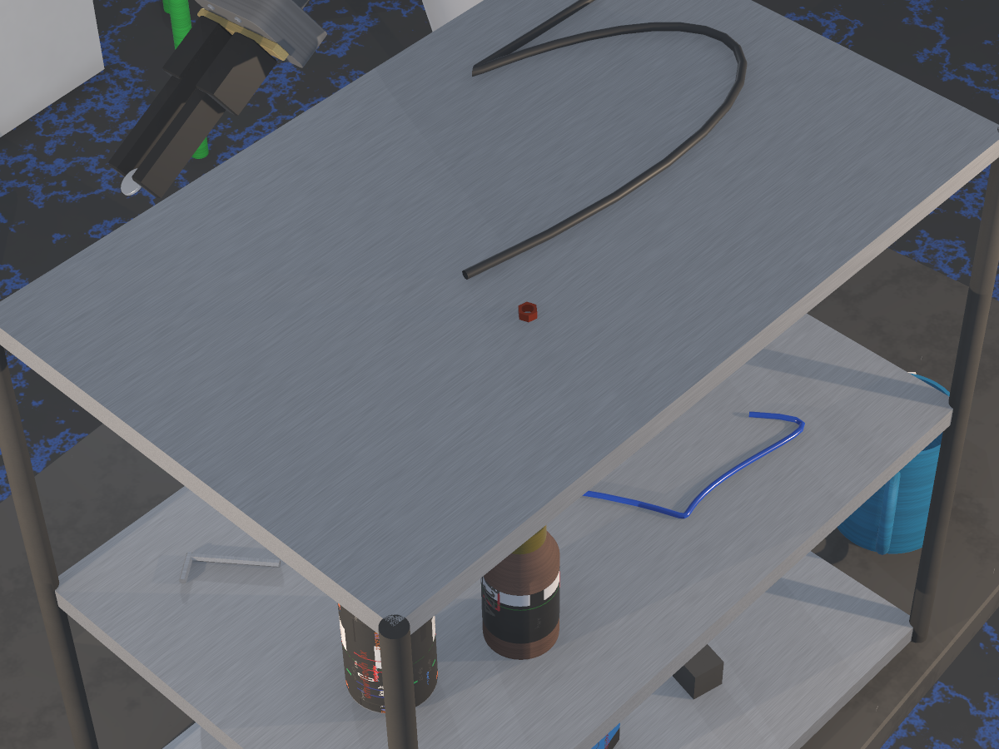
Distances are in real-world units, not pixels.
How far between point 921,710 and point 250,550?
1.437 metres

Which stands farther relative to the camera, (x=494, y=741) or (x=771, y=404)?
(x=771, y=404)

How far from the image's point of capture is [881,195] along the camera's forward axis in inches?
49.05

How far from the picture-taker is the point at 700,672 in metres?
1.539

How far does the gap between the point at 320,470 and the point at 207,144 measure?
2.339 metres

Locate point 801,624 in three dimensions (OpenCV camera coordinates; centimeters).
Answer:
(21.5, 17.9, 159.8)

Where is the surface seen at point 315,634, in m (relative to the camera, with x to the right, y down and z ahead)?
(-0.108, 0.153, 1.314)

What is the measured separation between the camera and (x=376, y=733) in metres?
1.263

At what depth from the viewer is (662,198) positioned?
4.092 feet

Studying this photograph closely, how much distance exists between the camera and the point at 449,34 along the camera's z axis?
1359mm

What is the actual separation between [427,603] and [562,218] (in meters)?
0.280

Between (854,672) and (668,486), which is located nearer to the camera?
(668,486)

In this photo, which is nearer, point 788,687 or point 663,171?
point 663,171

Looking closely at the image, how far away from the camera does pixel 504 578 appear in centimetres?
125.2

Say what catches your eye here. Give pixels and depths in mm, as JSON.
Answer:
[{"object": "bottle", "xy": [524, 599], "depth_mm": 1260}, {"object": "cube", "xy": [701, 672], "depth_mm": 1538}]

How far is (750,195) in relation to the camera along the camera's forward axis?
1248mm

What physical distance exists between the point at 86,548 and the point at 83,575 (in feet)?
1.100

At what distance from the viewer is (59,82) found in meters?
3.446
